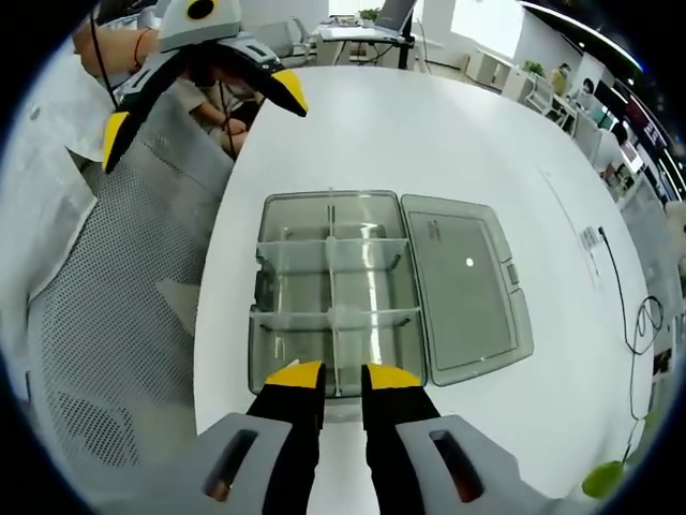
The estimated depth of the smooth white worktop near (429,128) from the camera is 33.2 centimeters.
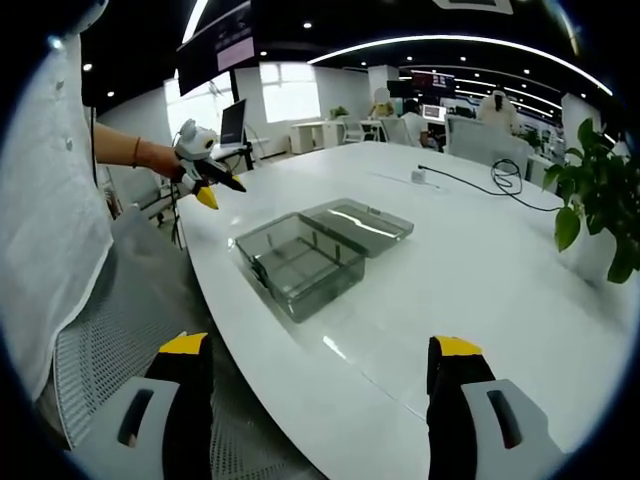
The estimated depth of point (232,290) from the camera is 28.3 centimeters.
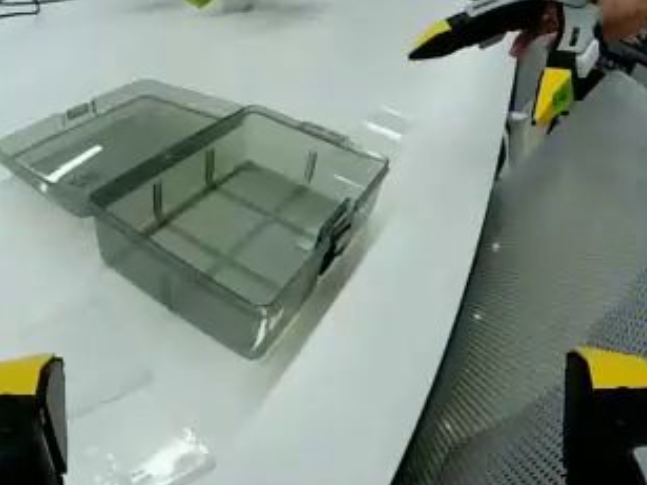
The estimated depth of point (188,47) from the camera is 52.3 centimeters.
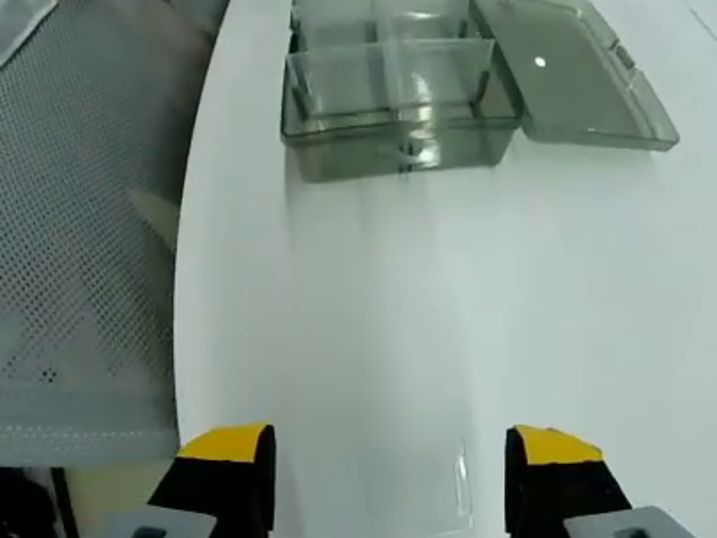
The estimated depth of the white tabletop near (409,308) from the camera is 17.9 centimeters.
